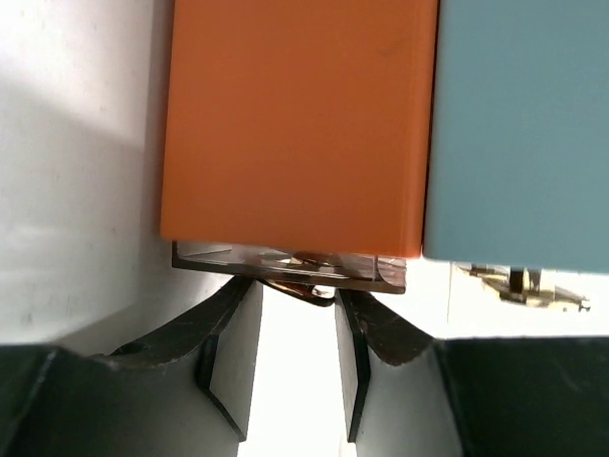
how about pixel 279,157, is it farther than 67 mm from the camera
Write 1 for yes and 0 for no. 1
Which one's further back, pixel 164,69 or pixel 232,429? pixel 164,69
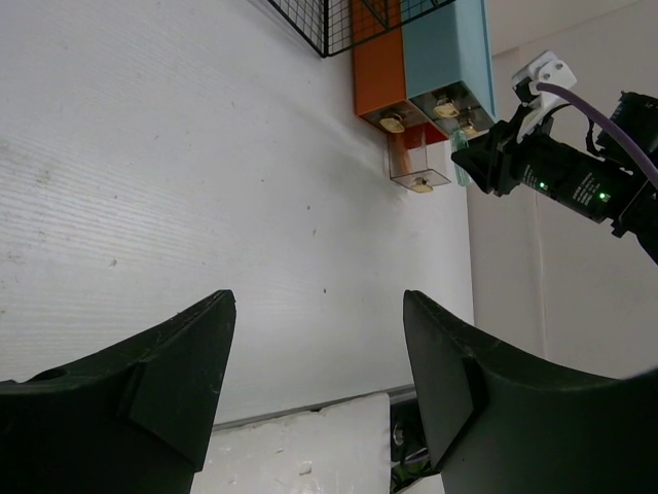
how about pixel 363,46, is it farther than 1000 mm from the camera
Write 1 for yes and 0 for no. 0
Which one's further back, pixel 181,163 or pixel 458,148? pixel 458,148
